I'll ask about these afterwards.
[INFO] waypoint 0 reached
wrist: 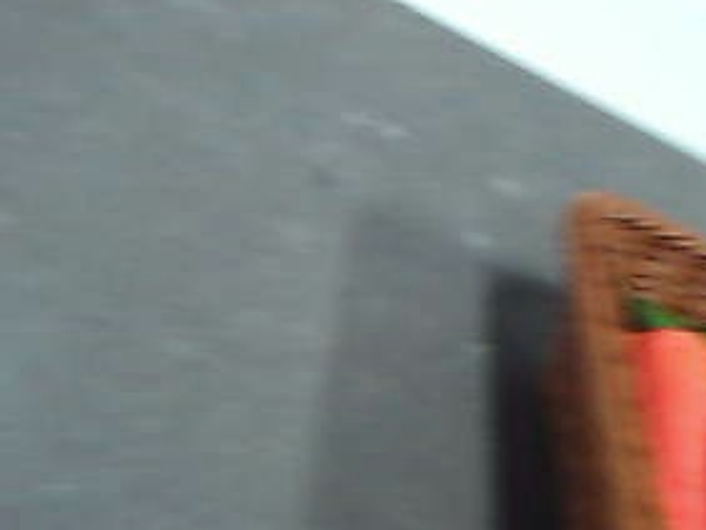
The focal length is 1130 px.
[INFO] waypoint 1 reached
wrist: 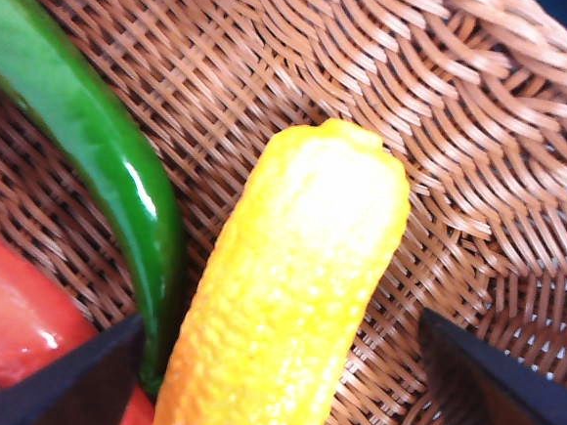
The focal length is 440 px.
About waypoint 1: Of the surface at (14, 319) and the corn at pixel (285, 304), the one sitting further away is the surface at (14, 319).
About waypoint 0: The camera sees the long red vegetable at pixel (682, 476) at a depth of 13.4 inches.
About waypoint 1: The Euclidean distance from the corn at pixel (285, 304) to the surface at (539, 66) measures 3.4 inches.
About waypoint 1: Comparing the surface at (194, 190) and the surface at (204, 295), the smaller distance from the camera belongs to the surface at (204, 295).
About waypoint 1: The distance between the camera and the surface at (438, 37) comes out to 4.7 inches.
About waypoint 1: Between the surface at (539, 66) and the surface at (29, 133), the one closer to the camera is the surface at (539, 66).
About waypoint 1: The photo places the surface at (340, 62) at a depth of 5.6 inches.
